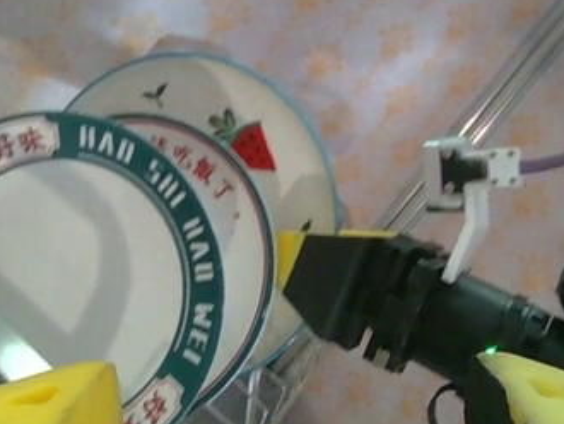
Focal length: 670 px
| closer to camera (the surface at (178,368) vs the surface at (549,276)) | The surface at (178,368) |
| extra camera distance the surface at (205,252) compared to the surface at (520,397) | 24.7cm |
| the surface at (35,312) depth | 33.8cm |
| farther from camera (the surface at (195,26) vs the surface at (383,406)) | The surface at (383,406) |
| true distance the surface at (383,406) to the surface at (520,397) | 93.0cm |
